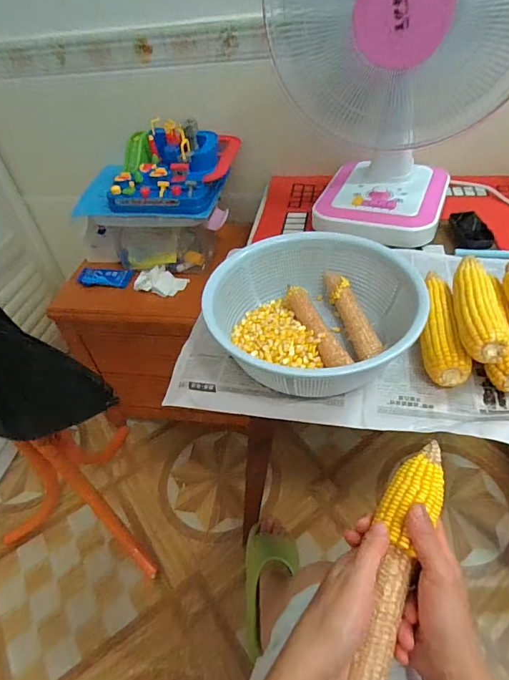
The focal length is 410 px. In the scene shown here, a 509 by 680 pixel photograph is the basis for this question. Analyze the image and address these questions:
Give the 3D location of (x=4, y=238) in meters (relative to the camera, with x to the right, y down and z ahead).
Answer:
(-0.730, -0.298, 1.186)

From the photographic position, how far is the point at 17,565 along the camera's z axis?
1.02m

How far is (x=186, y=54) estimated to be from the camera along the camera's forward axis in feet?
2.93

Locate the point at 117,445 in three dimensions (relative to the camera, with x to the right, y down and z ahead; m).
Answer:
(-0.423, 0.326, 1.260)

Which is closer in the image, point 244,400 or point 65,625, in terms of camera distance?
point 244,400

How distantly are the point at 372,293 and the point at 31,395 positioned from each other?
0.56m

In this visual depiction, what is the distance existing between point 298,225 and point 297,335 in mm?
369

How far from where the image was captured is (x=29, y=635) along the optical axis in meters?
0.92

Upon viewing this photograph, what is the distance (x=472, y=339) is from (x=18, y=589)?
113.9cm

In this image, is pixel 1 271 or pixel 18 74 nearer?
pixel 18 74

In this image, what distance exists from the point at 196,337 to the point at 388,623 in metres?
0.43

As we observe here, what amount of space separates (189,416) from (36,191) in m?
0.82

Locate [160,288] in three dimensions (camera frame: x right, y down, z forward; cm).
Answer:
(-21.7, -11.8, 93.7)

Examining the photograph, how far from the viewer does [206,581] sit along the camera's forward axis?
0.96 metres

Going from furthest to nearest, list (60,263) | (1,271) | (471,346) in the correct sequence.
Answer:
1. (60,263)
2. (1,271)
3. (471,346)

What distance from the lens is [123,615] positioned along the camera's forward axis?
3.046ft

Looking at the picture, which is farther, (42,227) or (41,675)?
(42,227)

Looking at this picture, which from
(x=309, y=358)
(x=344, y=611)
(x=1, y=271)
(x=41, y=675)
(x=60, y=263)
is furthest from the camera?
(x=60, y=263)

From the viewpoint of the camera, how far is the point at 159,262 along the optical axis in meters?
0.99

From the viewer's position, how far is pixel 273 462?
1157mm

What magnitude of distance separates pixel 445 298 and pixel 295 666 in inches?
18.72

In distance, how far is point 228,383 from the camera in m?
0.57

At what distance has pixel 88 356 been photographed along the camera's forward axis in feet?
3.36
